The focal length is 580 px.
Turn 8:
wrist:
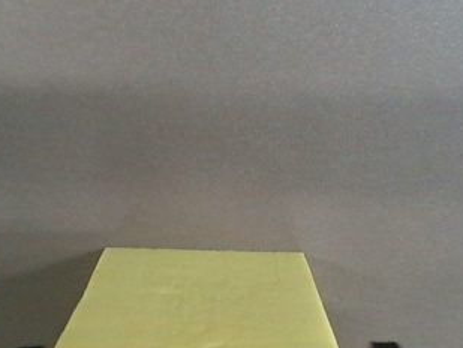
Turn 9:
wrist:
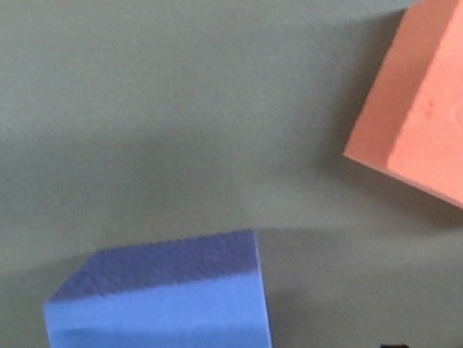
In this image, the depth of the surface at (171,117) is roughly 213 mm.
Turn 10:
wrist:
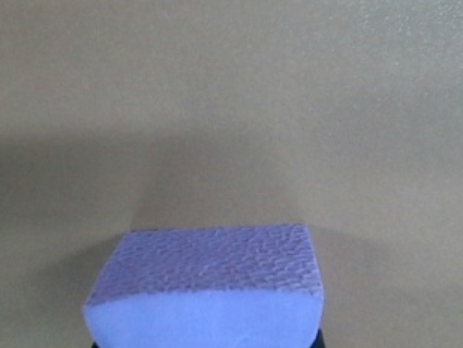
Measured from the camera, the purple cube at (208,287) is 143 mm away.
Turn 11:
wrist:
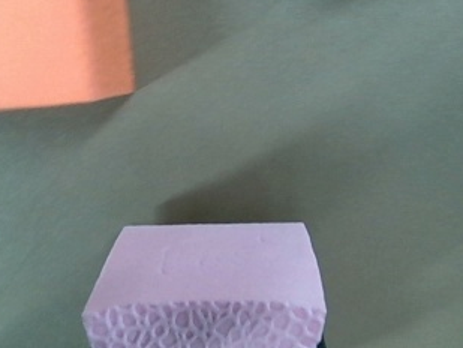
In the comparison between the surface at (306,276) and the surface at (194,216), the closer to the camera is the surface at (306,276).
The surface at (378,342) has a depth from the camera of 213 mm.
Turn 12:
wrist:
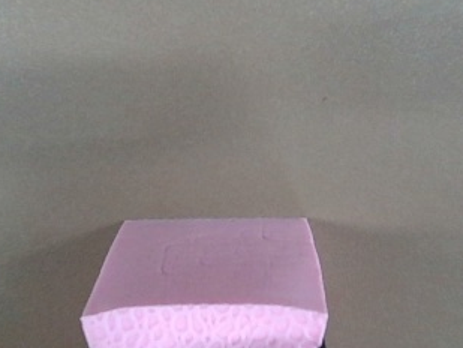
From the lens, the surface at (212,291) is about 141 mm away.
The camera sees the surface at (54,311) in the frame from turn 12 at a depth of 201 mm.
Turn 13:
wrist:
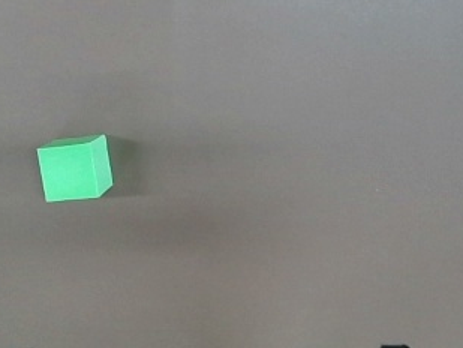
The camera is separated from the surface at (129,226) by 707 mm.
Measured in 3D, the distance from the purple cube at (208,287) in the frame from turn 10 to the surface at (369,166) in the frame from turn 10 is 77 mm.
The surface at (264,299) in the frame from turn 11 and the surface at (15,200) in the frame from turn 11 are 113 mm apart.
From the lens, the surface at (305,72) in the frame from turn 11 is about 196 mm away.
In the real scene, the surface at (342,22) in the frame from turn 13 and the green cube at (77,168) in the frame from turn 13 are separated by 332 mm, point to point.
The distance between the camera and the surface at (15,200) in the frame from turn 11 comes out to 210 mm.
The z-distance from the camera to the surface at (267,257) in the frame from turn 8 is 170 mm.
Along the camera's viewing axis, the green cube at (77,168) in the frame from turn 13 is 631 mm out.
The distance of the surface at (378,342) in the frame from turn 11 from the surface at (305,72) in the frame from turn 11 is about 102 mm.
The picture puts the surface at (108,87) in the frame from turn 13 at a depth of 669 mm.
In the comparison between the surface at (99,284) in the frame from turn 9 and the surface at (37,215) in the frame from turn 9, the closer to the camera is the surface at (99,284) in the frame from turn 9.
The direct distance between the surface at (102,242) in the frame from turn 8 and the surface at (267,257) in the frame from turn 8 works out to 48 mm.
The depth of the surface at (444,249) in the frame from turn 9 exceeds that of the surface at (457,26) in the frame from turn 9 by 65 mm.
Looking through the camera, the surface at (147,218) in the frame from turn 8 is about 170 mm away.
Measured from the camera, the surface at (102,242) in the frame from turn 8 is 171 mm away.
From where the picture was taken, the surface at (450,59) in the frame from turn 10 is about 184 mm away.
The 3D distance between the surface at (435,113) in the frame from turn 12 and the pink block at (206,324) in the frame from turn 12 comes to 101 mm.
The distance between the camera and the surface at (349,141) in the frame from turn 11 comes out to 199 mm.
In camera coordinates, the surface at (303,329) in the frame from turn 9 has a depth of 221 mm.
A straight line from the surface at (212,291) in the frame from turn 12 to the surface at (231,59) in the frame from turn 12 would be 75 mm long.
